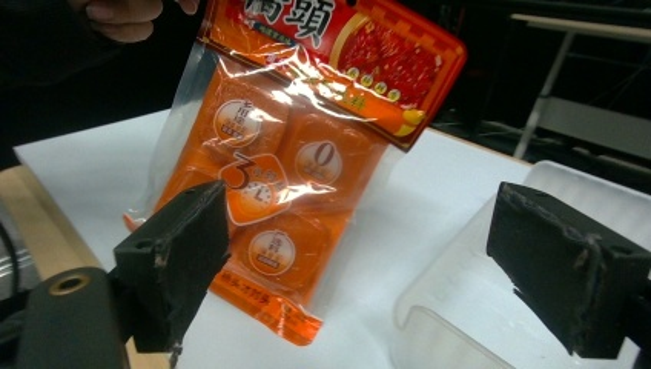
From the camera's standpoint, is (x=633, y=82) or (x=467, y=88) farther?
(x=467, y=88)

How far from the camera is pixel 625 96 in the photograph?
5.077ft

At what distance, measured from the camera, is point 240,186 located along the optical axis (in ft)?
0.888

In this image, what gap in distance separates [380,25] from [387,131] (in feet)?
0.240

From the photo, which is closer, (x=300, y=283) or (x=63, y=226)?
(x=300, y=283)

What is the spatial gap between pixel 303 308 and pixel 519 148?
1.770 meters

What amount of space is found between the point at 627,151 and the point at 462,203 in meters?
1.556

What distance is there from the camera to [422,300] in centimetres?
28.9

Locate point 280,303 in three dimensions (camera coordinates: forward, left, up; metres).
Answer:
(0.268, 0.036, -0.096)

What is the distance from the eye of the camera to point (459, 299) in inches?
11.55

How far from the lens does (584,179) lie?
30.3cm

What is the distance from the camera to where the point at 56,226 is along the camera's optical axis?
0.363m

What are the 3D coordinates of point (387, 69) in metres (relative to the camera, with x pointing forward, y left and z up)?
(0.236, -0.044, 0.081)

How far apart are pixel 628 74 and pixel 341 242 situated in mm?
1883

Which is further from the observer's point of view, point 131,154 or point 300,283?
point 131,154

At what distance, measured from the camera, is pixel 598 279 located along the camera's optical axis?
0.060 metres

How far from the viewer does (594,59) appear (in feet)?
5.111

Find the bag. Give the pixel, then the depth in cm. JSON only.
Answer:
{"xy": [307, 154], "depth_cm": 25.7}
